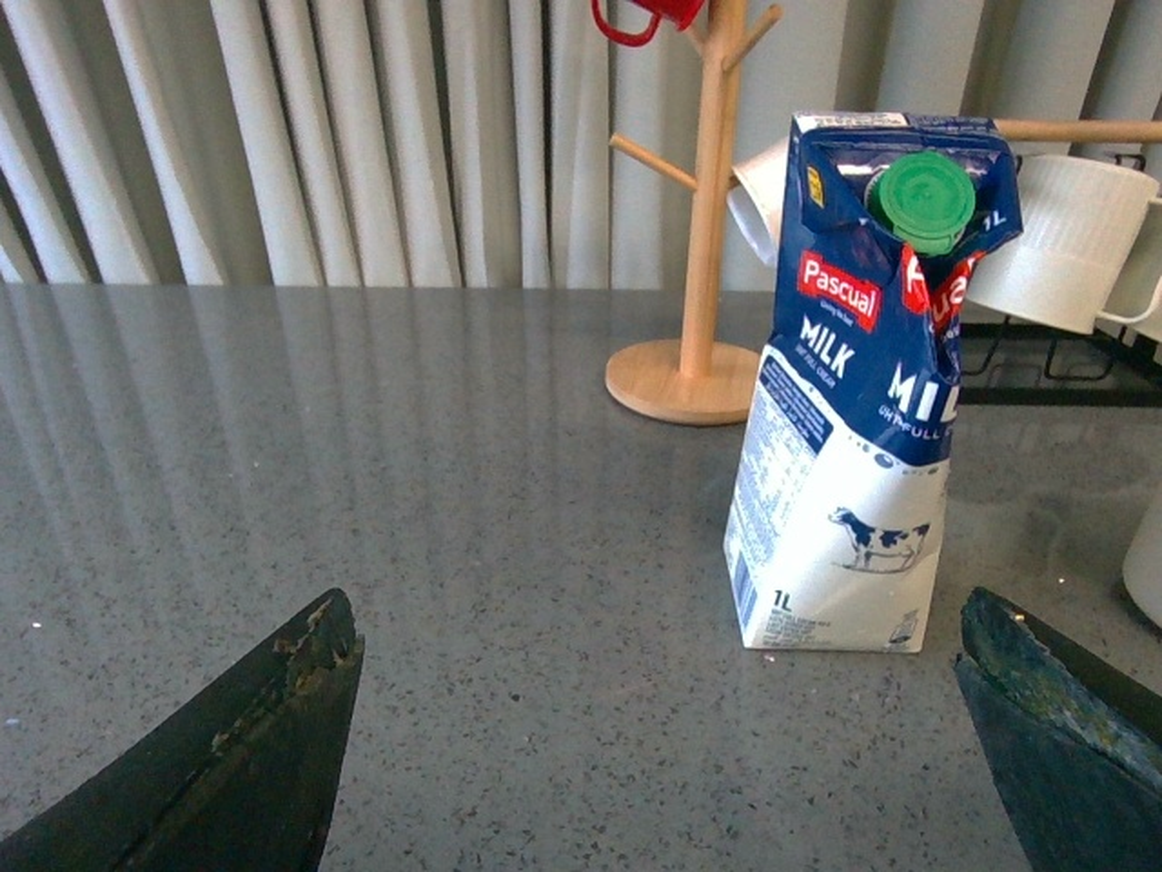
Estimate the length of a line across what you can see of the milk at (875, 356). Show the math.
True size ~ 19.9 cm
Edge pixels: (829, 647), (915, 116)
Size in the image = sqrt((915 - 829)**2 + (647 - 116)**2) = 538 px
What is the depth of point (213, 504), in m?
0.392
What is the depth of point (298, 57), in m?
0.616
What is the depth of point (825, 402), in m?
0.262
